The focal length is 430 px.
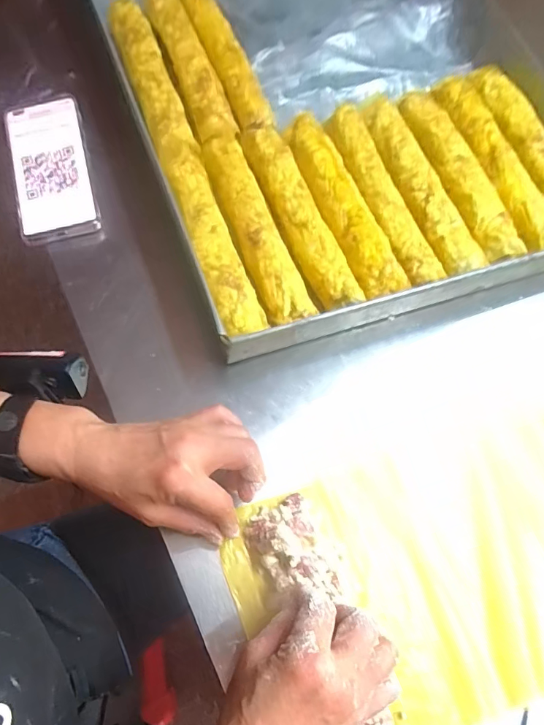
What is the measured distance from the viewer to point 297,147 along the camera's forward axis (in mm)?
511

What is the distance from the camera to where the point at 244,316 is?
1.297 feet

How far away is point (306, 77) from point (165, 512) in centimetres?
48.9

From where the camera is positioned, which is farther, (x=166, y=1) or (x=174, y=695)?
(x=174, y=695)

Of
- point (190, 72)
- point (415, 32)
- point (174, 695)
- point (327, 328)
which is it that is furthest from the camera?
point (174, 695)

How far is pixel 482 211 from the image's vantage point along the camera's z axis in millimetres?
480

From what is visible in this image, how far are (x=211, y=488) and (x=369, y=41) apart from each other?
53.2 cm

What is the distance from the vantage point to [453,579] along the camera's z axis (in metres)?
0.311

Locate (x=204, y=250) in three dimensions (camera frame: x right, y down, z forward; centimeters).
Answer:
(-6.6, -8.5, 43.1)

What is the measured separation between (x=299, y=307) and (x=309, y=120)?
0.691 ft

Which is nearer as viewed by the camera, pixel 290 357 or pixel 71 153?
pixel 290 357

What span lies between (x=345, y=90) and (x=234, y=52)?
0.124 meters

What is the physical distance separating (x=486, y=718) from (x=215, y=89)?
0.603 m

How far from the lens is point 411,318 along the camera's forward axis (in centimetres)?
45.2

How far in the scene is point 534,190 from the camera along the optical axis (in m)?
0.488

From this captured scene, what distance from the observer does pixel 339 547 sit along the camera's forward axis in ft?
1.067

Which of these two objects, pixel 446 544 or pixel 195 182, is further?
pixel 195 182

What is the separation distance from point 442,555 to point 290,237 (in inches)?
12.31

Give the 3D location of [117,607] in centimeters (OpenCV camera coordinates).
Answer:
(-18.0, 28.7, 42.5)

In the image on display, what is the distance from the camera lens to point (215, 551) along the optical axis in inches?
12.58

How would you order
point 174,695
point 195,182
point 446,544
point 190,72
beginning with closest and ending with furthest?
point 446,544 → point 195,182 → point 190,72 → point 174,695

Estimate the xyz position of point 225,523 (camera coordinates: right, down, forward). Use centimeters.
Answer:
(-3.5, 12.3, 29.6)

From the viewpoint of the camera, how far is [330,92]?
0.574 m
